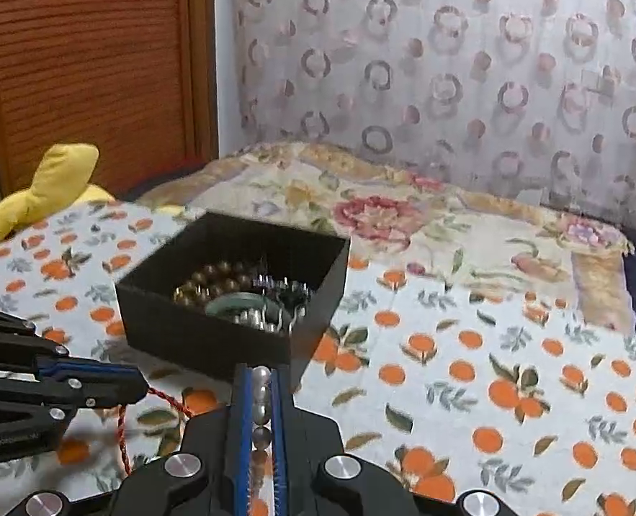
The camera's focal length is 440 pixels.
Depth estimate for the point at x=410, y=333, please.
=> Estimated at 33.6 cm.
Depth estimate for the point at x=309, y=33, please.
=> Estimated at 201.7 cm.
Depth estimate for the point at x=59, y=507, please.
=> Estimated at 5.9 cm.
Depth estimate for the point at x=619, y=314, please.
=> Estimated at 83.4 cm.
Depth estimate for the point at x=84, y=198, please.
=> Estimated at 69.3 cm.
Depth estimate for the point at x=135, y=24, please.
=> Estimated at 102.9 cm.
